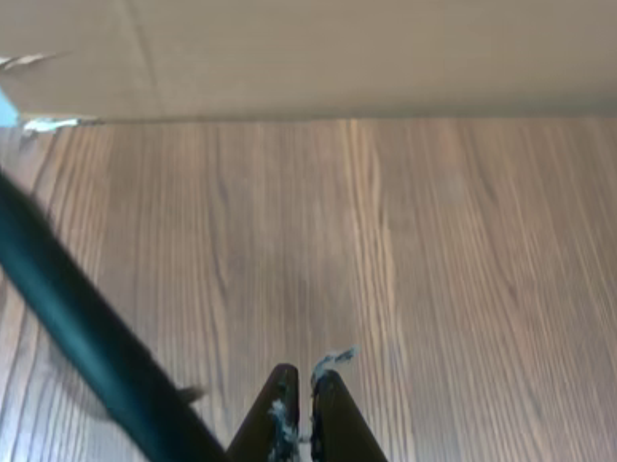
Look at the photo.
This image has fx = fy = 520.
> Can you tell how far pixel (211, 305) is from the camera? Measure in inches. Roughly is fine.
20 inches
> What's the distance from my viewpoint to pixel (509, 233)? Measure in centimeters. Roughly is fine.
55 centimeters
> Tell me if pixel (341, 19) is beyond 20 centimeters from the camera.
yes
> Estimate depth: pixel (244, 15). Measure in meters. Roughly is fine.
0.43 meters
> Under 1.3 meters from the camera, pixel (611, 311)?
yes
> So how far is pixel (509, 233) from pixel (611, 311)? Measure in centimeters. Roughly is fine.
13 centimeters
